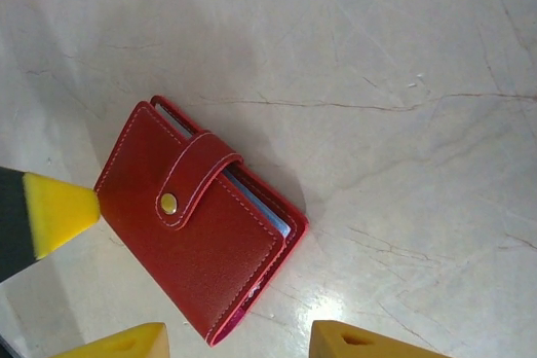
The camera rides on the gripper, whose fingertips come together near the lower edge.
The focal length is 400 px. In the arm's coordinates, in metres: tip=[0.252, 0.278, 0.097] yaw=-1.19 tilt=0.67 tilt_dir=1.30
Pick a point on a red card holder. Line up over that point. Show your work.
Red card holder: at (212, 252)
Going straight down, the gripper lands at: (349, 264)
Gap right in the picture ≈ -0.055 m
Gap up in the picture ≈ 0.003 m
Picture right, in the arm's axes = (cos(yaw), sin(yaw)) = (cos(-1.19), sin(-1.19)) = (0.372, -0.928)
Picture up, in the arm's axes = (-sin(yaw), cos(yaw)) = (0.928, 0.372)
Move = gap right × picture right + gap up × picture up = -0.055 × (0.372, -0.928) + 0.003 × (0.928, 0.372) = (-0.018, 0.052) m
Goal = tip + move = (0.252, 0.278) + (-0.018, 0.052) = (0.234, 0.330) m
Distance to move = √((-0.018)² + 0.052²) = 0.055 m
Lined up before moving (within 0.02 m)? 0.055 ≥ 0.02, so no
